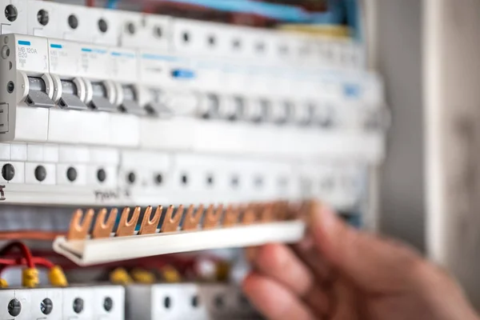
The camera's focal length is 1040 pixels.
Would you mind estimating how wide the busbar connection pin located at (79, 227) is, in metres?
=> 0.011
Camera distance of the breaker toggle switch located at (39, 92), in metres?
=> 0.561
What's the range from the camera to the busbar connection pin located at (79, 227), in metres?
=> 0.565
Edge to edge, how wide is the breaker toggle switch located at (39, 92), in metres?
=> 0.014
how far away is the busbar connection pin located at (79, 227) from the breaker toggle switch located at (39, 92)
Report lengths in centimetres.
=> 7.6
